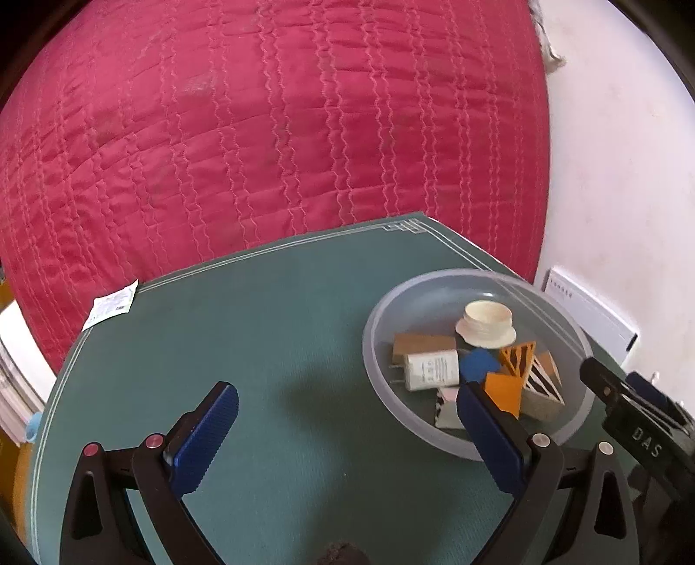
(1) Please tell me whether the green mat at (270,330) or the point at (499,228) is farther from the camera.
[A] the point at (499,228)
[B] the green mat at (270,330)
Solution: A
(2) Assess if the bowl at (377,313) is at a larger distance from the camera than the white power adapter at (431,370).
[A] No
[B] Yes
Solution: B
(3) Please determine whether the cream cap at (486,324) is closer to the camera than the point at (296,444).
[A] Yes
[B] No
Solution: B
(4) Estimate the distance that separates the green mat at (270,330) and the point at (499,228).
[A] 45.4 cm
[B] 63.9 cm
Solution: B
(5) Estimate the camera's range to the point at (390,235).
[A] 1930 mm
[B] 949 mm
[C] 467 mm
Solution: C
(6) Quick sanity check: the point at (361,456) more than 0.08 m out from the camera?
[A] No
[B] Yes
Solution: B
